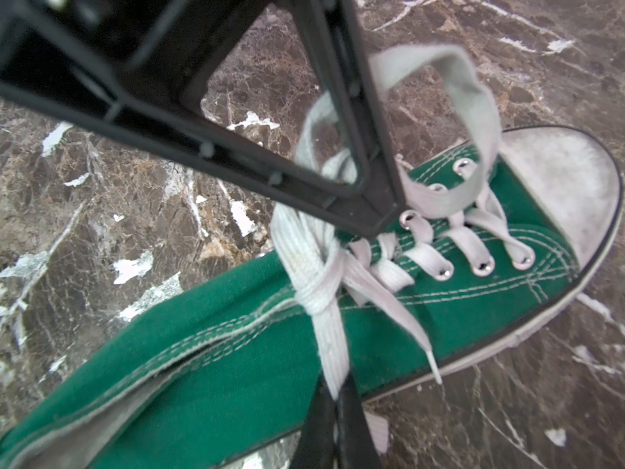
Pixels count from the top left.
Question: Find a shoe. Give the pixel, then the depth in centimeters. Write "n/a" for anything that's not in the picture.
Answer: (211, 332), 10.8 centimetres

Question: Find the real distance, not the image one, between the point at (551, 350) and the point at (609, 438).
Answer: 3.7 centimetres

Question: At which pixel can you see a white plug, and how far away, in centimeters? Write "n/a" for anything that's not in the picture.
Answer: n/a

Question: How far back from the lens is the knot? Write "n/a" for anything that's not in the picture.
Answer: 8.4 centimetres

Question: Okay, the point at (513, 314) versus the point at (97, 167): which one's closer to the camera?
Answer: the point at (513, 314)

